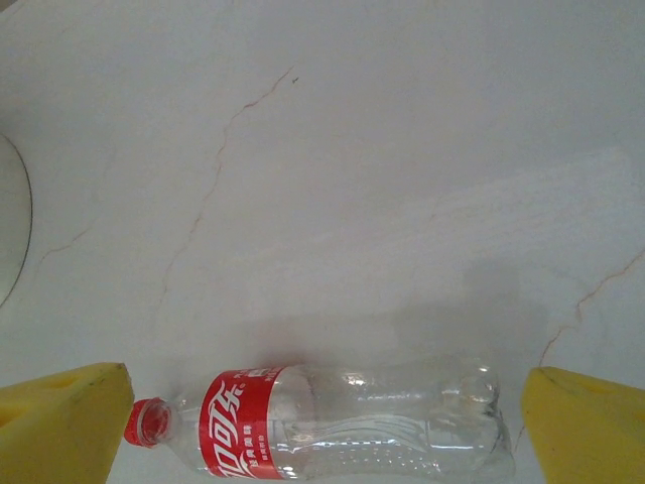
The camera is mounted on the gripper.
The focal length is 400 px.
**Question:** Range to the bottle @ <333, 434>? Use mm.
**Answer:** 207 millimetres, roughly.

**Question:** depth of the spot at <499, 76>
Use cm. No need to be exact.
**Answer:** I'd estimate 24 centimetres.

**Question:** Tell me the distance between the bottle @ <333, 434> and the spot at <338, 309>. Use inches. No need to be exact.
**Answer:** I'd say 3 inches.

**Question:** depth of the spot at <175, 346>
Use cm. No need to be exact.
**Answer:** 31 centimetres, roughly.

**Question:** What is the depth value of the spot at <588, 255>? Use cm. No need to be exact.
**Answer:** Estimated at 21 centimetres.

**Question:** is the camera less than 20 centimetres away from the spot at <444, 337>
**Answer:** no

